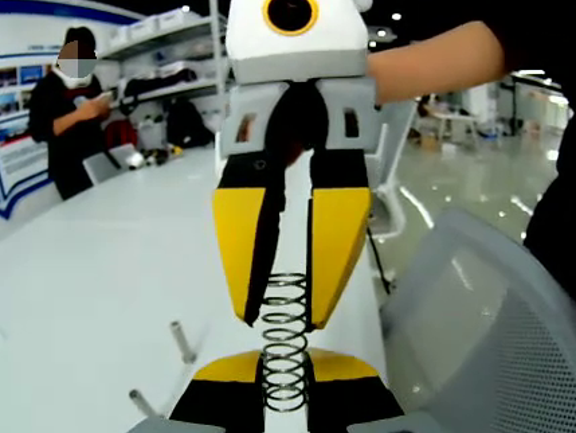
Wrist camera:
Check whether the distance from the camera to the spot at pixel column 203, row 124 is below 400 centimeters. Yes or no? Yes
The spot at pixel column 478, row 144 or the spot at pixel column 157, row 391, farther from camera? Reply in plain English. Comparing the spot at pixel column 478, row 144 with the spot at pixel column 157, row 391, the object at greater depth is the spot at pixel column 478, row 144.
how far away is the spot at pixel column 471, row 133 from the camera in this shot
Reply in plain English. Relative to the camera, the spot at pixel column 471, row 133 sits at a depth of 416 centimeters.
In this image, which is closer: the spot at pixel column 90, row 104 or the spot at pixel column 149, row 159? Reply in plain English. From the camera's viewpoint, the closer of the spot at pixel column 90, row 104 and the spot at pixel column 149, row 159 is the spot at pixel column 90, row 104.
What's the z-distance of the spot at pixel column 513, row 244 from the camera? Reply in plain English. The camera sees the spot at pixel column 513, row 244 at a depth of 19 centimeters.
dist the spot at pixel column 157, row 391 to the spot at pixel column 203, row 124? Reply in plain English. The straight-line distance between the spot at pixel column 157, row 391 and the spot at pixel column 203, row 124 is 228 centimeters.
